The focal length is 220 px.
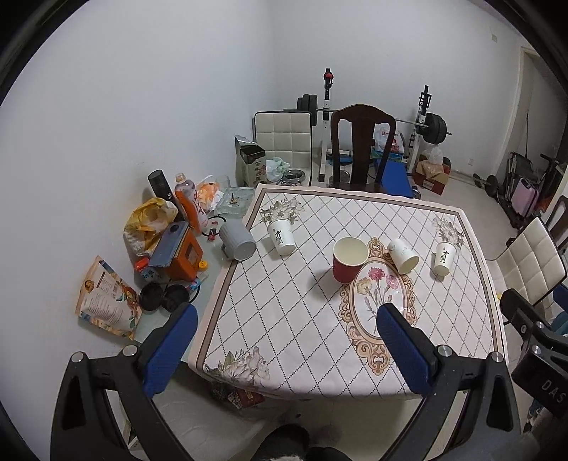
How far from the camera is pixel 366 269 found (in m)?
0.57

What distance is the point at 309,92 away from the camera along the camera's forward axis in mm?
1885

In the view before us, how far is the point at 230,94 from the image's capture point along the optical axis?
3.184 ft

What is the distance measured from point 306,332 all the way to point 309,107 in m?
1.84

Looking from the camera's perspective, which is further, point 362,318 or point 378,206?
point 378,206

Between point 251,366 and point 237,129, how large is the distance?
1202 mm

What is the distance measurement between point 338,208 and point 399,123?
6.529 feet

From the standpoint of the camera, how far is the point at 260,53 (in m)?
1.22

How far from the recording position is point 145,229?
0.51m

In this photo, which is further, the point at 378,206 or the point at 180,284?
the point at 378,206

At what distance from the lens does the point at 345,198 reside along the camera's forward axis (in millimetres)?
778

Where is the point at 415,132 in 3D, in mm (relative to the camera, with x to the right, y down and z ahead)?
(1337, -1116, 1757)

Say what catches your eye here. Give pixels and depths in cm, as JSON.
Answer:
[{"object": "red paper cup", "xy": [350, 260], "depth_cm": 48.5}, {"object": "grey mug", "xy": [237, 242], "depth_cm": 57.4}, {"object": "bottle", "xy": [192, 204], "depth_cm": 61.8}, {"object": "orange box", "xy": [181, 255], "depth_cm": 52.1}, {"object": "patterned tablecloth", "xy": [291, 319], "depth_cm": 49.9}]

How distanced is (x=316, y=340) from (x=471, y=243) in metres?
0.68

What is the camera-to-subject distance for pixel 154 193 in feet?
1.99

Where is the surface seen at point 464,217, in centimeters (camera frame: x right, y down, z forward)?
(75.2, -9.7, 68.4)

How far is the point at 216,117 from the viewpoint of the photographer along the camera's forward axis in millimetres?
893

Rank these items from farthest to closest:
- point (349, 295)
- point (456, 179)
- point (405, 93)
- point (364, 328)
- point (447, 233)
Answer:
point (456, 179)
point (405, 93)
point (447, 233)
point (349, 295)
point (364, 328)
